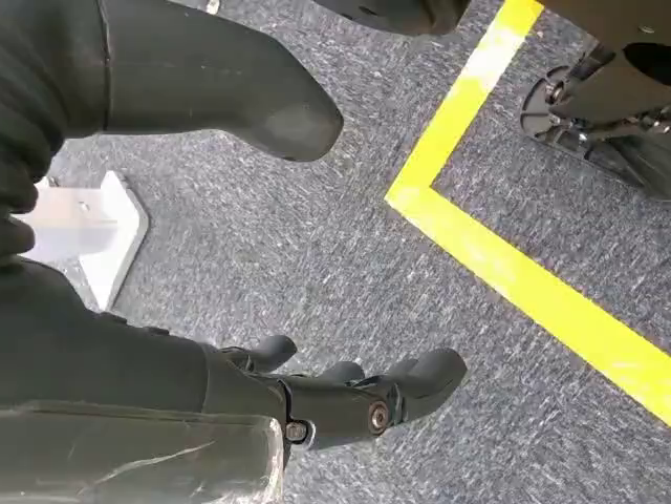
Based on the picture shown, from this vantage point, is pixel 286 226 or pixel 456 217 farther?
pixel 286 226

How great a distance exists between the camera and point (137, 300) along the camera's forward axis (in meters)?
1.16

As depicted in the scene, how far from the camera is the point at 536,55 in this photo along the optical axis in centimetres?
60.4

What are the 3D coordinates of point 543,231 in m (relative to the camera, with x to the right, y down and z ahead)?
(0.267, -0.026, 0.574)

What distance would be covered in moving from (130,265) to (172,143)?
0.34 metres

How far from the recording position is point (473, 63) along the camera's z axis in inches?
26.07

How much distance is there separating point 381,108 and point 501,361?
1.457ft

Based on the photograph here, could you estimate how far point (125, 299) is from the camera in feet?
3.93

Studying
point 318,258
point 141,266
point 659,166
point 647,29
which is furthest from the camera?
point 141,266

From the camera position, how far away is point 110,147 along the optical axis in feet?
4.49

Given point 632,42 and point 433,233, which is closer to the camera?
point 632,42

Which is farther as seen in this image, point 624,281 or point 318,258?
point 318,258

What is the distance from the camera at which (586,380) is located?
52.5 centimetres

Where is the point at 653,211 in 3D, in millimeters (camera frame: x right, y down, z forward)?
(358, -46, 499)

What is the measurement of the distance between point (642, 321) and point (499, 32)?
16.99 inches

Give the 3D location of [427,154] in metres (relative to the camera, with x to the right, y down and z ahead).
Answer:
(0.141, -0.149, 0.695)

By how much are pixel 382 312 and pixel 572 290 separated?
27.9 cm

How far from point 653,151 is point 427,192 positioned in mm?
291

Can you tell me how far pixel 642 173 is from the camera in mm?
495

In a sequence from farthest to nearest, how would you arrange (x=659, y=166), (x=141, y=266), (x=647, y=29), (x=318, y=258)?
(x=141, y=266) > (x=318, y=258) > (x=659, y=166) > (x=647, y=29)

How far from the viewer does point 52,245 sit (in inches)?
44.73

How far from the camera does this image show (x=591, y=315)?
0.53m

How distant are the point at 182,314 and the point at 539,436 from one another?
781 millimetres
